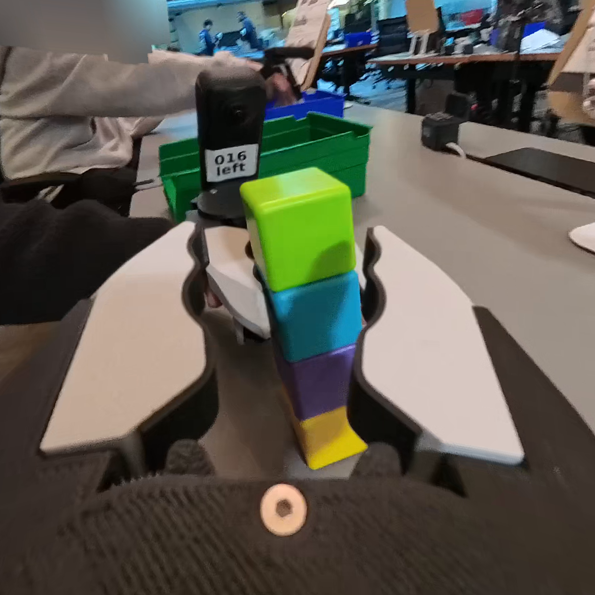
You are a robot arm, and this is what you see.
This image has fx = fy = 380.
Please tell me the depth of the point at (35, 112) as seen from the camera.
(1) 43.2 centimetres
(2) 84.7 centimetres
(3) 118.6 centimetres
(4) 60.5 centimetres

(2)

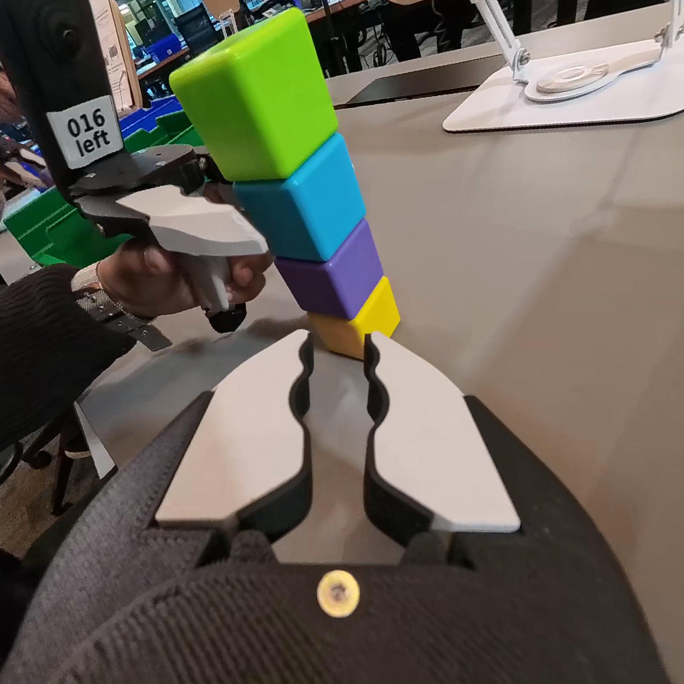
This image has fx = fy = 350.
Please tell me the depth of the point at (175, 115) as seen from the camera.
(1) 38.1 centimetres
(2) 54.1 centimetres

(2)

